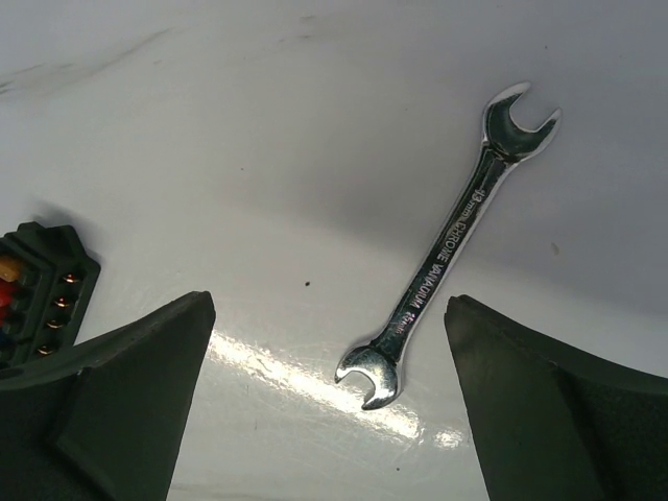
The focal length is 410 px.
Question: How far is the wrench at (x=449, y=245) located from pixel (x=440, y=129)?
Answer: 5.0 cm

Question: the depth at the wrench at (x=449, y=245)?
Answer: 18.0 cm

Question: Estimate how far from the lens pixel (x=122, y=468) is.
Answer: 8.7 cm

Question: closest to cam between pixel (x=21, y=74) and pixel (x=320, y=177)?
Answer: pixel (x=320, y=177)

